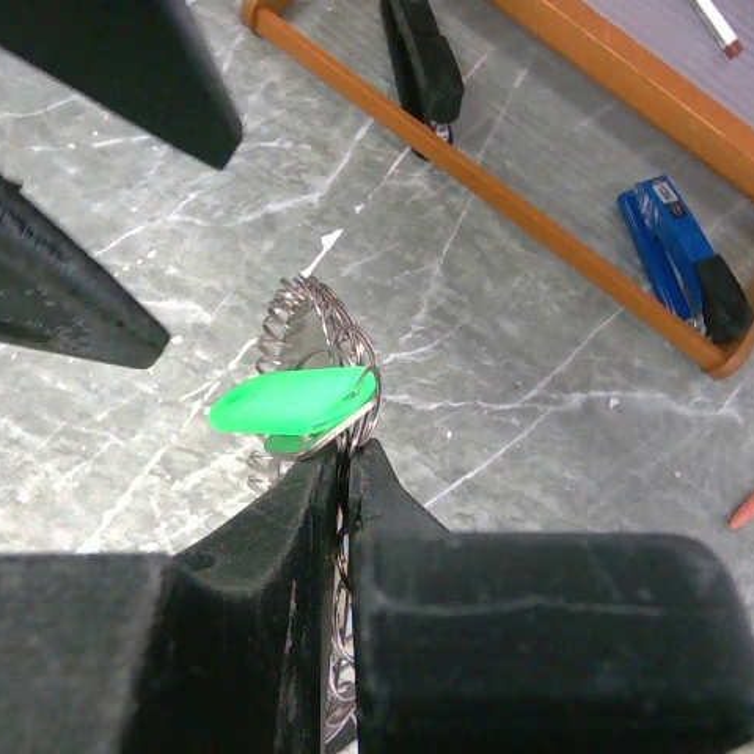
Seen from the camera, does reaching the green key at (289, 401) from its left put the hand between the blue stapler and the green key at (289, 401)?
no
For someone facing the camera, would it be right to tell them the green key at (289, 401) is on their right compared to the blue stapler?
yes
